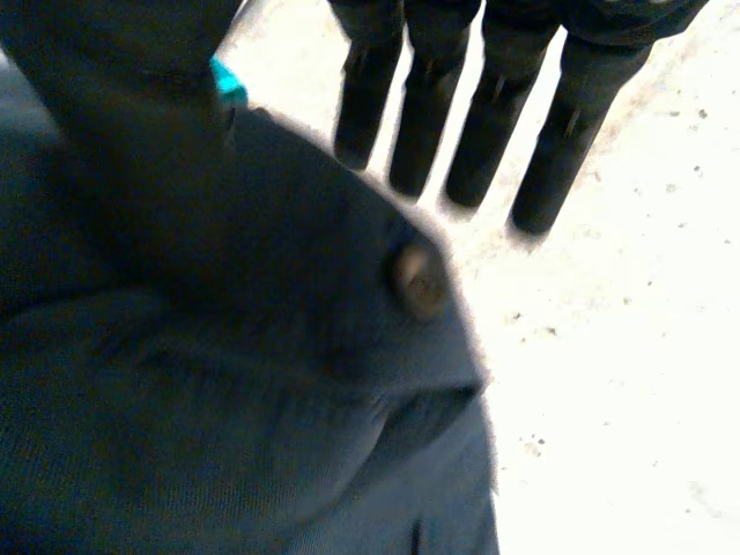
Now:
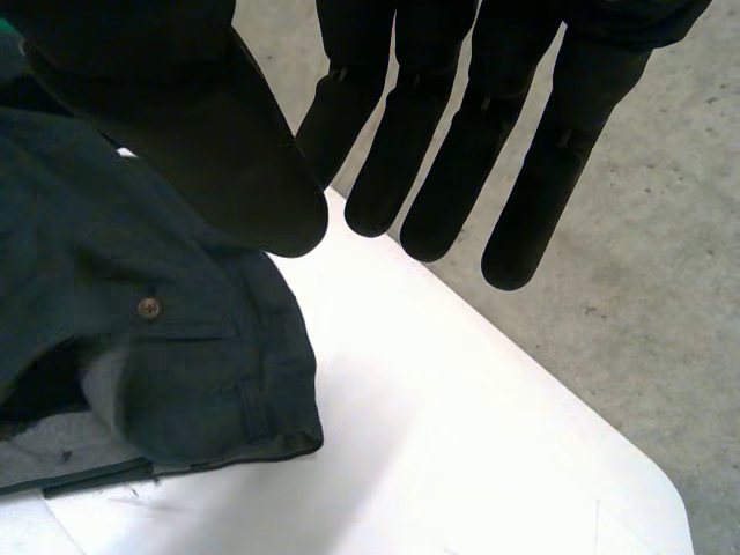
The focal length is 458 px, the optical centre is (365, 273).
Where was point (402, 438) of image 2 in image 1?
out of view
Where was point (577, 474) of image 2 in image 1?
out of view
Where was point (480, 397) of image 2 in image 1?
out of view
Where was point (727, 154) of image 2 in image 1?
out of view
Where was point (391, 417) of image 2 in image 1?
out of view
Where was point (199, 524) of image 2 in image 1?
out of view
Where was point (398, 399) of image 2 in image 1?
out of view
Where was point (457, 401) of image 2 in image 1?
out of view
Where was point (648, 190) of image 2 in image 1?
out of view
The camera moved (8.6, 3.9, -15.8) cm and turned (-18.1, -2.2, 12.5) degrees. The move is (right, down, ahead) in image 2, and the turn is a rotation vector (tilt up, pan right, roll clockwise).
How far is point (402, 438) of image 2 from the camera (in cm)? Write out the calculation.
In image 1: out of view, so can't triangulate
Depth ~ 42.6 cm
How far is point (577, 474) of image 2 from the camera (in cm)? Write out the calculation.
In image 1: out of view, so can't triangulate
Depth ~ 50.9 cm
